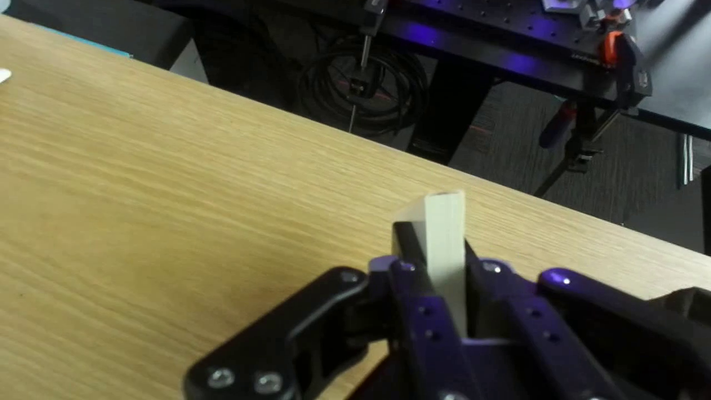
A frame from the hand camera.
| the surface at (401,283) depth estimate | 4.7 inches |
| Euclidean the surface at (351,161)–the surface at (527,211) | 5.1 inches |
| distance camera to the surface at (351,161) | 11.5 inches |
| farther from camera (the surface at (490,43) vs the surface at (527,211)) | the surface at (490,43) |
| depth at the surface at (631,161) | 50.0 inches |
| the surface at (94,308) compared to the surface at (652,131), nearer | the surface at (94,308) |
